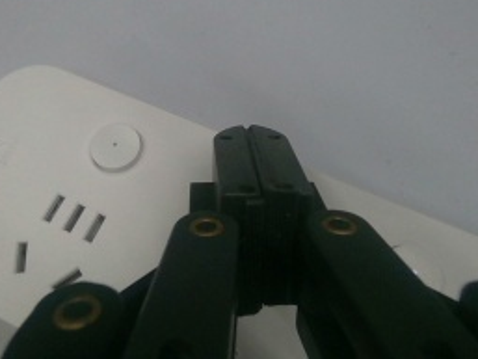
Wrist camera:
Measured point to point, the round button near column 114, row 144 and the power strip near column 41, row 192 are 0.9 in apart.
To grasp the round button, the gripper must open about 0.6 in.
